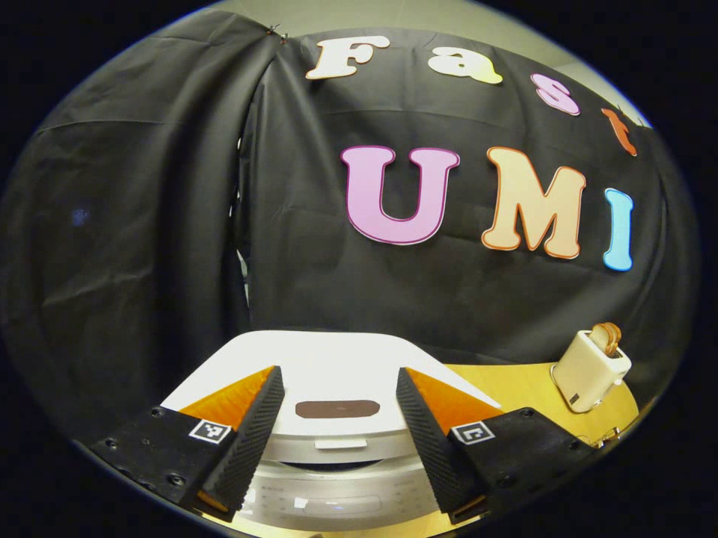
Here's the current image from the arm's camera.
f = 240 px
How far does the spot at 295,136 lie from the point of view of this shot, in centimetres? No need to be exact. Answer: Looks like 55 cm.
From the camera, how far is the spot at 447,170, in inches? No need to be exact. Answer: Its depth is about 19 in.
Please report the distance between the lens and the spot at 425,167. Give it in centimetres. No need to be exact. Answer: About 50 cm from the camera.
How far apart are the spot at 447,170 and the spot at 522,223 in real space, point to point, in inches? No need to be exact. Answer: I'd say 9 in.
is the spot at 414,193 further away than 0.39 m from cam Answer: yes
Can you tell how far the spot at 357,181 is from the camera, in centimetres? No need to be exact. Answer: The depth is 56 cm.
